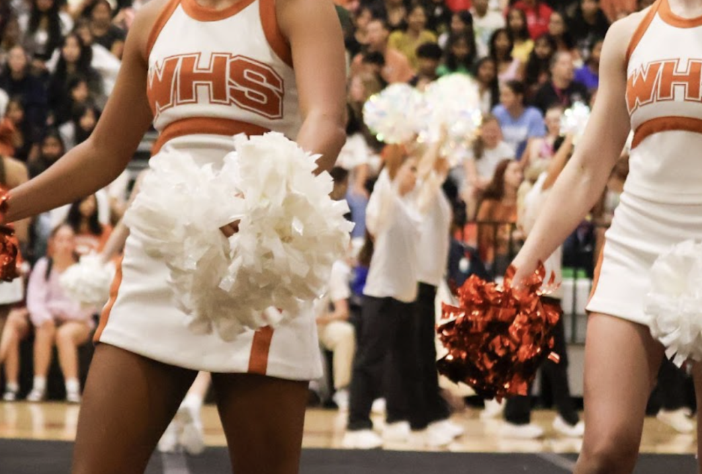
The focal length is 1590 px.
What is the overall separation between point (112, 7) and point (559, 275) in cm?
595

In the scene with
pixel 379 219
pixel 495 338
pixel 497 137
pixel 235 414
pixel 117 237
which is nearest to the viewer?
pixel 235 414

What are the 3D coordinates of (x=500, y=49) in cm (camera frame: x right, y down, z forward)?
(122, -152, 1282)

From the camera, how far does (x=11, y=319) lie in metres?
10.0

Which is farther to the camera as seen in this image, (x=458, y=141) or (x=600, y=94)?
(x=458, y=141)

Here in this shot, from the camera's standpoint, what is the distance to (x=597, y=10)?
1401 cm

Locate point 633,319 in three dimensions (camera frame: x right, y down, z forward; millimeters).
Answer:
(565, 164, 3164)

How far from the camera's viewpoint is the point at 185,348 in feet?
8.70

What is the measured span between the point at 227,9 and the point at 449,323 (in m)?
0.80

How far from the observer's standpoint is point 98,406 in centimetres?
266

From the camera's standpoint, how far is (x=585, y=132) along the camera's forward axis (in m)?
3.41

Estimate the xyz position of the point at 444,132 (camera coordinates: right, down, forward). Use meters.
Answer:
(0.49, -0.55, 8.39)

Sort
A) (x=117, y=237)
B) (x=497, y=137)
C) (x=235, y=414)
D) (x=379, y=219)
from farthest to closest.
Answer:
1. (x=497, y=137)
2. (x=379, y=219)
3. (x=117, y=237)
4. (x=235, y=414)

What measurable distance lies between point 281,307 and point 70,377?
785cm

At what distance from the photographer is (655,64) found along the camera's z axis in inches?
126

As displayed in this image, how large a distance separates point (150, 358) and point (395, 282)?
5.61m

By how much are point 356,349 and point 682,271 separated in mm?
6523

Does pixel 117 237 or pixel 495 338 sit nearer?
pixel 495 338

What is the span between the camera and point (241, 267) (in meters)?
2.29

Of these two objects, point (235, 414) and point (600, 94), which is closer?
point (235, 414)

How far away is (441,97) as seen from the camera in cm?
846

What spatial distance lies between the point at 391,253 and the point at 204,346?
5629 mm

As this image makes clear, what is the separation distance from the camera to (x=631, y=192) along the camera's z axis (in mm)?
3287
